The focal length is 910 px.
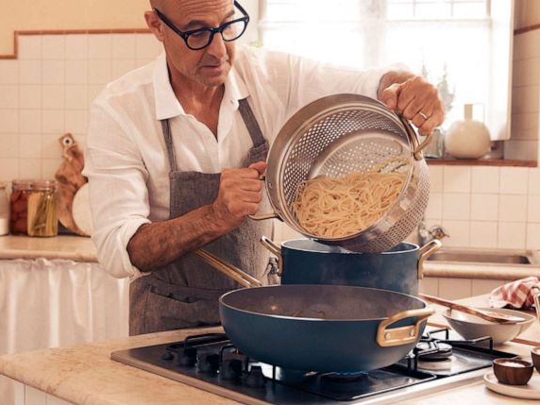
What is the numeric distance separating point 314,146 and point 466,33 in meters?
2.41

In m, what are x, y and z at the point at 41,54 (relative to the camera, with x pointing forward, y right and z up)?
(4.12, -1.04, 0.67)

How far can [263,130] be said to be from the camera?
225cm

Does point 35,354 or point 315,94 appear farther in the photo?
point 315,94

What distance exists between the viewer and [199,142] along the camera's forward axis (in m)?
2.16

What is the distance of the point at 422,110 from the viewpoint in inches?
67.3

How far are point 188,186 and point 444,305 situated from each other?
2.08 ft

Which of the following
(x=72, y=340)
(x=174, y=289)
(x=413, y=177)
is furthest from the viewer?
(x=72, y=340)

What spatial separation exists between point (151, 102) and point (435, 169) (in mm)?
1951

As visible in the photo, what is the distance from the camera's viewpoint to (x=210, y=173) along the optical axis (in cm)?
214

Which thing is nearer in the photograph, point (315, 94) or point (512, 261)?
point (315, 94)

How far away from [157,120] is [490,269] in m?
1.58

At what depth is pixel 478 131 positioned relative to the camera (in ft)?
12.6

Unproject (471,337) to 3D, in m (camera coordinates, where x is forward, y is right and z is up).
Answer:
(1.86, 0.41, -0.27)

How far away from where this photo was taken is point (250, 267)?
2191 millimetres

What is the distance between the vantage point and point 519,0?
159 inches

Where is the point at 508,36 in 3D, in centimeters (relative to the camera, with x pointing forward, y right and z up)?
(382, 99, 69)

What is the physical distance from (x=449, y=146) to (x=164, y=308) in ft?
6.74

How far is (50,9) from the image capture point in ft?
13.5

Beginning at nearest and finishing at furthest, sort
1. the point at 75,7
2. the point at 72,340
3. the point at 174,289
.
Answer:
the point at 174,289, the point at 72,340, the point at 75,7

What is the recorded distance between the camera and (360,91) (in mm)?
2149

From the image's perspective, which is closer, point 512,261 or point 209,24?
point 209,24

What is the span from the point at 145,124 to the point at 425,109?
72 cm
